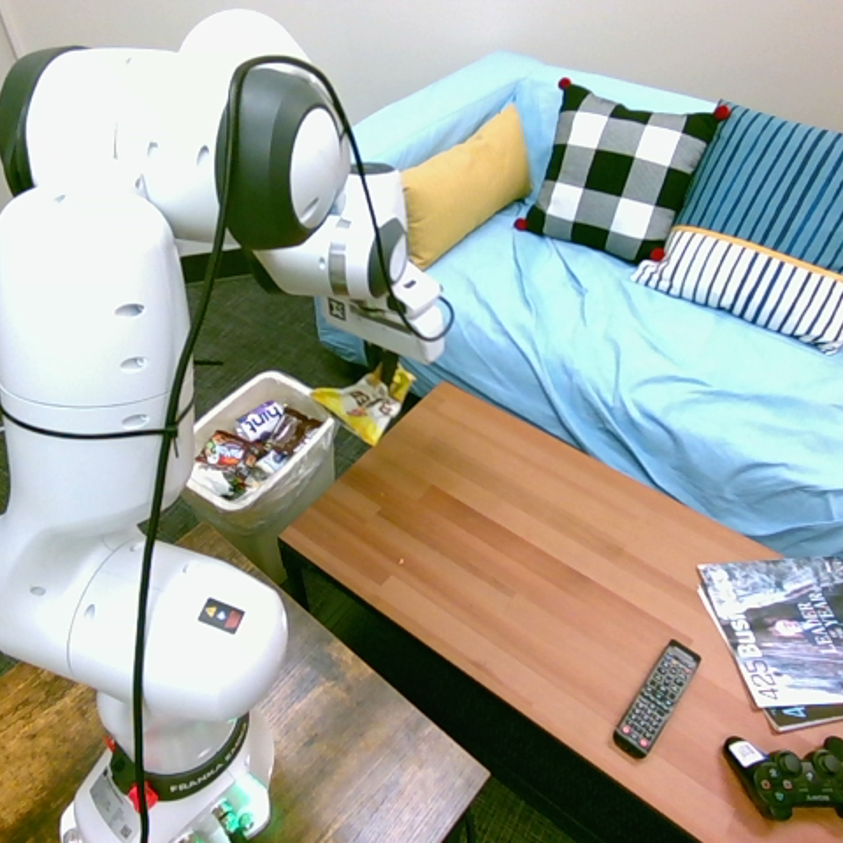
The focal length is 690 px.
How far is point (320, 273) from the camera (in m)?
0.81
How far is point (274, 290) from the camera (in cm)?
84.6
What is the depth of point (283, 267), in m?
0.81
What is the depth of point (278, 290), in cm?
84.5
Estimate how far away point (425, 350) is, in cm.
94.1
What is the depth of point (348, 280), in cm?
80.9
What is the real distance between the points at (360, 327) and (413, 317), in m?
0.12
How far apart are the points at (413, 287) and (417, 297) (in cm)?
2.0
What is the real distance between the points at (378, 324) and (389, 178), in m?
0.21
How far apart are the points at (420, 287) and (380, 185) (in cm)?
14.9
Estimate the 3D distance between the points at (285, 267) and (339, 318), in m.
0.23
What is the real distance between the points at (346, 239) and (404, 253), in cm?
8.6
